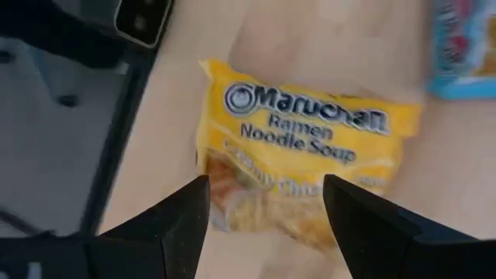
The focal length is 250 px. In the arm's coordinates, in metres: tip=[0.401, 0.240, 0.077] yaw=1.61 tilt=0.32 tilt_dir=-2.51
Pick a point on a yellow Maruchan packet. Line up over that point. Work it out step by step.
Yellow Maruchan packet: at (305, 167)
Spot straight below the gripper: (276, 165)
Gap right in the image ≈ 0.017 m
Gap up in the image ≈ -0.001 m
Image right, in the arm's axes = (cos(yaw), sin(yaw)) = (cos(1.61), sin(1.61)) = (-0.039, 0.999)
Image up, in the arm's axes = (-sin(yaw), cos(yaw)) = (-0.999, -0.039)
Move = gap right × image right + gap up × image up = 0.017 × (-0.039, 0.999) + (-0.001) × (-0.999, -0.039) = (0.000, 0.017) m
Target = tip + move = (0.401, 0.240) + (0.000, 0.017) = (0.401, 0.257) m
Distance to move = √(0.000² + 0.017²) = 0.017 m
Already lined up (within 0.02 m)? 0.017 < 0.02, so yes
